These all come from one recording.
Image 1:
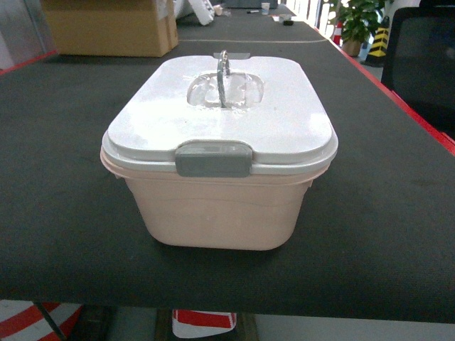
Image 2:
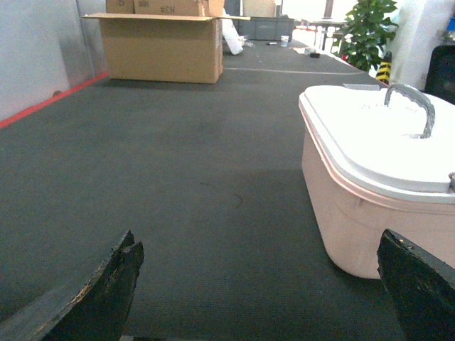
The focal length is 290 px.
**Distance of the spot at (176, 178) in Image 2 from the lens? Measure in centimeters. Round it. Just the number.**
54

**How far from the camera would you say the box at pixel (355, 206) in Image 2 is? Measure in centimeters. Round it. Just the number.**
28

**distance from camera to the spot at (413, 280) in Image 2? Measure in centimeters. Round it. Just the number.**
8

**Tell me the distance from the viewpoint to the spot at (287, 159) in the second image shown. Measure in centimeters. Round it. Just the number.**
62

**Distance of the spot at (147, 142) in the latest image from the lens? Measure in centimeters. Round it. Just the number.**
68

